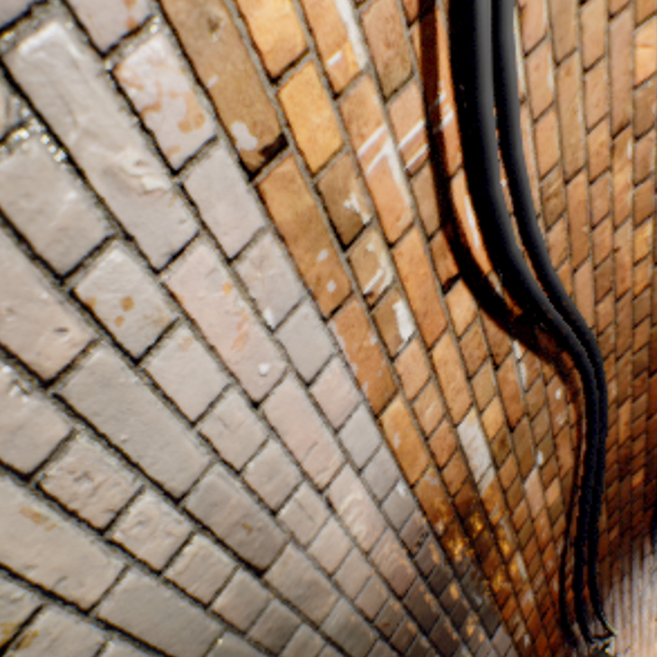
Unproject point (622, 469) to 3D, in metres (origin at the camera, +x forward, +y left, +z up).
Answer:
(3.01, -1.29, -0.62)

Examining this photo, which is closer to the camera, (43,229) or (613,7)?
(43,229)

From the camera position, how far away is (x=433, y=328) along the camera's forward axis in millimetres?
1486

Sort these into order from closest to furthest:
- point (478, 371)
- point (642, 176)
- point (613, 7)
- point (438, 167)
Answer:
point (438, 167)
point (613, 7)
point (478, 371)
point (642, 176)

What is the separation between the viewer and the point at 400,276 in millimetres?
1329

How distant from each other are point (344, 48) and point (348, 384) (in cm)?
58

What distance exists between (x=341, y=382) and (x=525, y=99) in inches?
26.7

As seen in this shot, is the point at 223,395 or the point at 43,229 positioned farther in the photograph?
the point at 223,395

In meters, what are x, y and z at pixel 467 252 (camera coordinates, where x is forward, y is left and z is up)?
(1.48, -0.30, 0.16)

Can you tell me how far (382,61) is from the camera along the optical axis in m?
1.10

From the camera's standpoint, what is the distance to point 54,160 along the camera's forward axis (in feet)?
2.56

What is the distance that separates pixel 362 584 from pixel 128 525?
76 centimetres

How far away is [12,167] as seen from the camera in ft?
2.46

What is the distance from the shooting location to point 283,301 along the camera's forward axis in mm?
1116

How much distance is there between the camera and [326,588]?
4.93 ft

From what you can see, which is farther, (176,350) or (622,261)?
(622,261)

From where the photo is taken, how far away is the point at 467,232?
145 centimetres

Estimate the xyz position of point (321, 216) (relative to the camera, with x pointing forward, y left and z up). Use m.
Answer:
(1.12, 0.01, 0.17)

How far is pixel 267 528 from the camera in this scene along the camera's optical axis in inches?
50.1

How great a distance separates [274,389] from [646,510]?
10.1 ft

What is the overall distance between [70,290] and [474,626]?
6.60 ft

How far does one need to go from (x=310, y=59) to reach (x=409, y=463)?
36.8 inches

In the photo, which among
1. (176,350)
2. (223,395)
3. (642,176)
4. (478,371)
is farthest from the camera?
(642,176)
